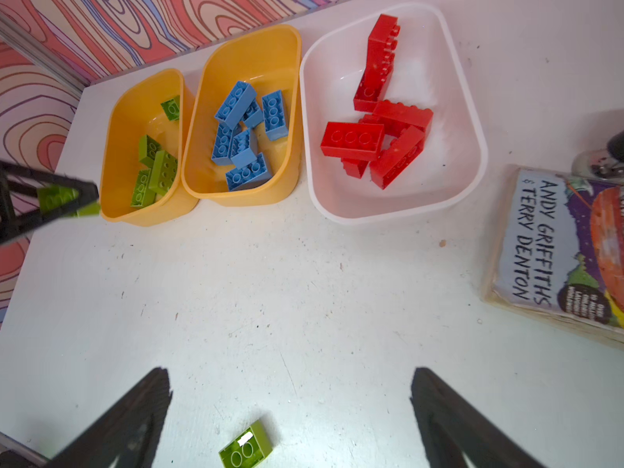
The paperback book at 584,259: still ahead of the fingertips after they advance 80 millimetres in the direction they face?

Yes

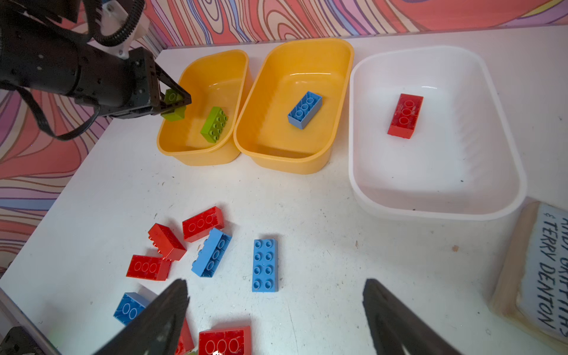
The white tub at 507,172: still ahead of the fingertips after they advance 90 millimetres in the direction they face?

Yes

